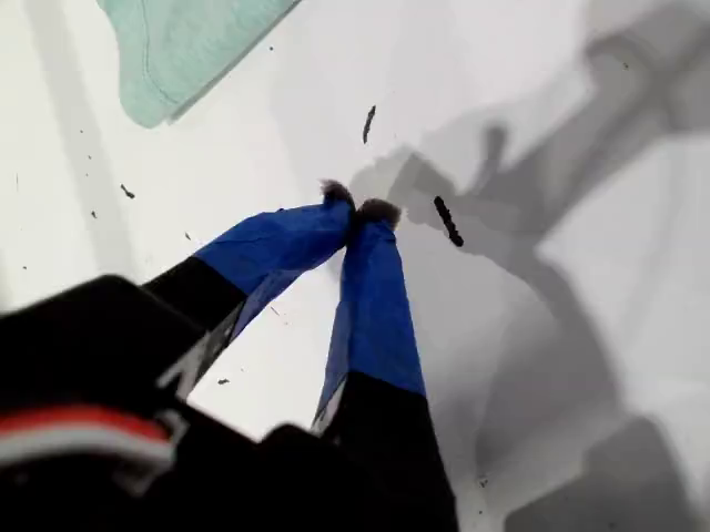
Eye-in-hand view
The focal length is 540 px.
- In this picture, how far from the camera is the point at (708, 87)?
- Approx. 0.131 m.
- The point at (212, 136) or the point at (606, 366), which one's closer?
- The point at (606, 366).
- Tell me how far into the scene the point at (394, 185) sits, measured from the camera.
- Approx. 0.182 m.
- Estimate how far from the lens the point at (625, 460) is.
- Approx. 0.158 m.
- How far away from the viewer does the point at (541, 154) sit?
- Approx. 0.155 m.
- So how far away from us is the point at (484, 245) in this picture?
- Approx. 0.169 m.
